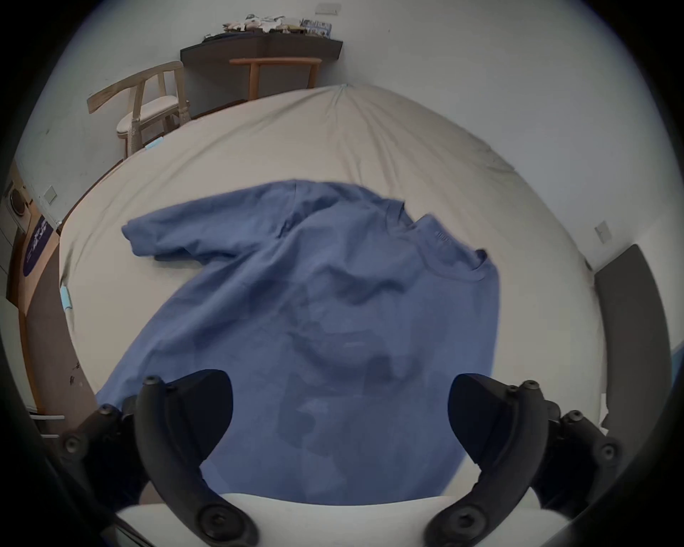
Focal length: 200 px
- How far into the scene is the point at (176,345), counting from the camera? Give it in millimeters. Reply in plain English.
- From where the picture was taken, the point at (176,345) is about 128 mm away.
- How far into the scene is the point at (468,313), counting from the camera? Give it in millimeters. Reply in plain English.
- From where the picture was taken, the point at (468,313) is about 218 mm away.
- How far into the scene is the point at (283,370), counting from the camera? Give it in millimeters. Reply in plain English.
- From where the picture was taken, the point at (283,370) is about 149 mm away.
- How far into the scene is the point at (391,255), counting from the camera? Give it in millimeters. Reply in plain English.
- From where the picture was taken, the point at (391,255) is about 221 mm away.
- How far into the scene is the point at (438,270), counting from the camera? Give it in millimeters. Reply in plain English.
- From where the picture was taken, the point at (438,270) is about 236 mm away.
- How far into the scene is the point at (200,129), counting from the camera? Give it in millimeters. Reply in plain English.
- From where the picture was taken, the point at (200,129) is about 287 mm away.
